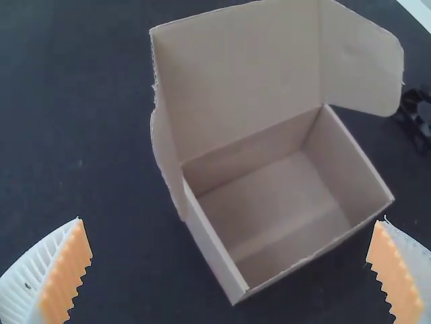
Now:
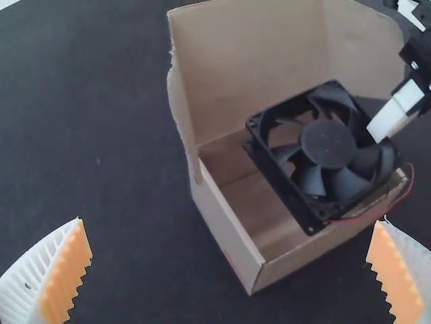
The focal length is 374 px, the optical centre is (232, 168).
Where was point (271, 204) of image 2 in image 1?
[254, 211]
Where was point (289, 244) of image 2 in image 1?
[272, 253]
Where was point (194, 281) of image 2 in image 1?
[178, 291]
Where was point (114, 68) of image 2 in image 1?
[93, 58]
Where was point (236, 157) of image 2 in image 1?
[220, 167]
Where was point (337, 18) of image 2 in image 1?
[334, 29]
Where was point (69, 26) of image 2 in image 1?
[48, 10]
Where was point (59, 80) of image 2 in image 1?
[38, 72]
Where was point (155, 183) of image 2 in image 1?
[137, 188]
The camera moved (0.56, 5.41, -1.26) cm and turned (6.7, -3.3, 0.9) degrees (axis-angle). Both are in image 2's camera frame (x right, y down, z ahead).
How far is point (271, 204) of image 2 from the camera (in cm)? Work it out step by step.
In image 1: (254, 211)
Lens distortion: small
With the camera's turn undone = (254, 211) rotated by (-6.7, 3.3, -0.9) degrees = (277, 256)
Disparity in y = 256 − 204 = 52 px
Pixels from centre = 256 − 168 = 88 px
Depth = (focal length × move down − pixels from centre × move ahead) / disparity = (374 × 5.41 − 88 × (-1.26)) / 52 = (2023.34 − (-110.88)) / 52 = 2134.22 / 52 = 41.0 cm
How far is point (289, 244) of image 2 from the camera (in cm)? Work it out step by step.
In image 1: (272, 253)
Lens distortion: small
With the camera's turn undone = (272, 253) rotated by (-6.7, 3.3, -0.9) degrees = (297, 301)
Disparity in y = 301 − 244 = 57 px
Pixels from centre = 301 − 168 = 133 px
Depth = (focal length × move down − pixels from centre × move ahead) / disparity = (374 × 5.41 − 133 × (-1.26)) / 57 = (2023.34 − (-167.58)) / 57 = 2190.92 / 57 = 38.4 cm
